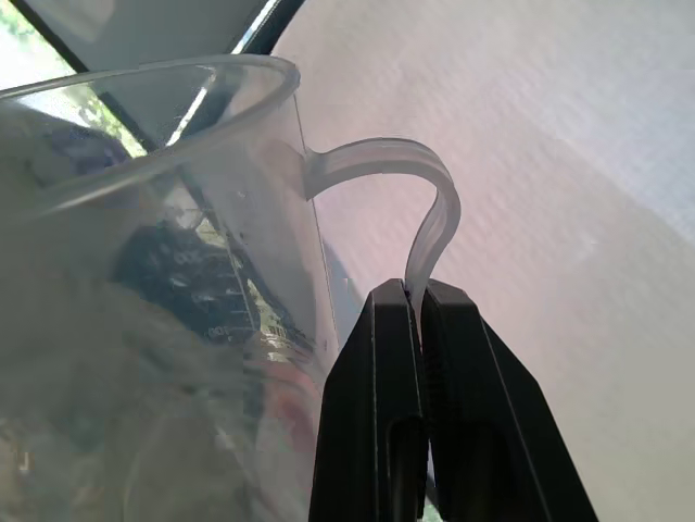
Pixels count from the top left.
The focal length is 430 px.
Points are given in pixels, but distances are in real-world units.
From pixel column 443, row 69 to pixel column 616, row 136 it is 10 centimeters.
Comparing pixel column 481, row 443 and pixel column 443, row 69, the more distant object is pixel column 443, row 69.
Looking through the camera, pixel column 504, row 213 is about 23 centimeters away.
The camera depth at pixel column 616, row 136 is 20 centimeters.
From the viewpoint of this photo, pixel column 586, row 176 is 21 centimeters away.
Pixel column 392, row 286 has a depth from the camera of 9 centimeters.
The Euclidean distance from pixel column 586, row 176 to pixel column 392, row 286 measures 17 centimeters.
